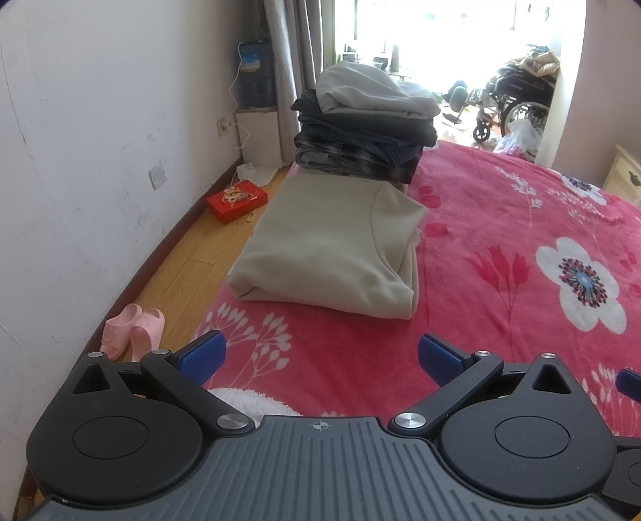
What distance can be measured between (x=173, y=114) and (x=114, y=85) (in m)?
0.34

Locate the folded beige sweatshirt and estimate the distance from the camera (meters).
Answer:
[332, 244], 0.366 meters

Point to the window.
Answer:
(436, 36)

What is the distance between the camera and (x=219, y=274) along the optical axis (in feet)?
3.50

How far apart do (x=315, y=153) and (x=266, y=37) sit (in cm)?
115.0

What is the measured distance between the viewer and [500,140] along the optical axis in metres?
1.67

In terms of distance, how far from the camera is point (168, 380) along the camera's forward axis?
0.07 m

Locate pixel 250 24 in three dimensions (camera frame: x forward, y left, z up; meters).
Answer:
(1.192, 0.384, 1.279)

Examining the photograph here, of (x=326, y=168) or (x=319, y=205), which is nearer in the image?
(x=319, y=205)

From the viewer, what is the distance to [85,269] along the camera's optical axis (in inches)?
28.55

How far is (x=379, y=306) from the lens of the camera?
0.32 metres

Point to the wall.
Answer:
(80,160)

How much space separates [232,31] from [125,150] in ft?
2.81

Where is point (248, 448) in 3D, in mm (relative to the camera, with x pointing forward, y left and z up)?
(49, 15, -37)

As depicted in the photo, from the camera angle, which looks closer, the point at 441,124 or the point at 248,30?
the point at 248,30

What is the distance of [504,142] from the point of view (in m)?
1.60

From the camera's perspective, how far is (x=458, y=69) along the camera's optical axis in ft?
7.43

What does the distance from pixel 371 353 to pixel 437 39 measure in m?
3.13

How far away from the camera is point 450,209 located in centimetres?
52.3

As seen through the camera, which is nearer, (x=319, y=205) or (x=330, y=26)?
(x=319, y=205)
